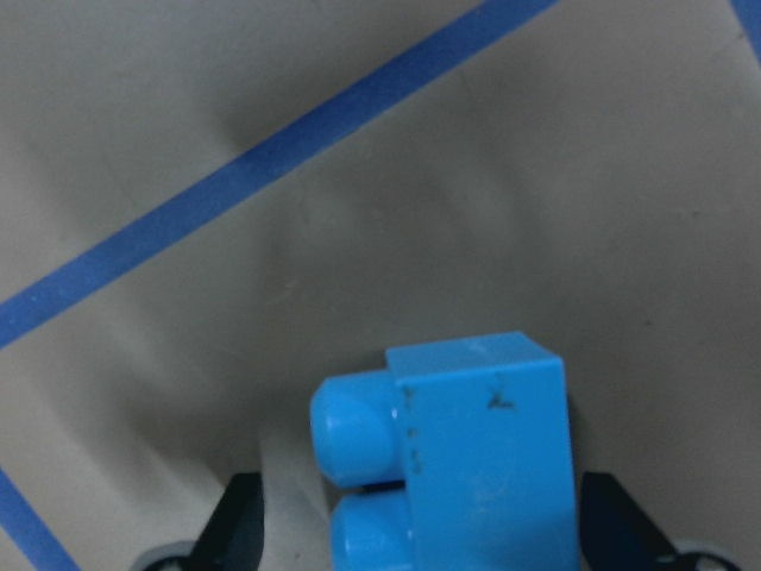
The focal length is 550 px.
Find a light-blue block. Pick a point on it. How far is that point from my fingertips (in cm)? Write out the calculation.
Where the fingertips would meet: at (426, 484), depth: about 16.0 cm
Light-blue block: at (464, 419), depth: about 12.0 cm
Forward = object depth - fingertip depth = 12.0 - 16.0 = -4.0 cm
Right of the fingertips: about 0.5 cm
Down from the fingertips: about -2.9 cm
Distance = sqrt(forward^2 + right^2 + down^2) = sqrt((-4.0)^2 + 0.5^2 + (-2.9)^2) = 5.0 cm
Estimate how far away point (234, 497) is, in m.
0.132
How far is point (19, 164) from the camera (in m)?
0.136
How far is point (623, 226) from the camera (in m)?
0.150
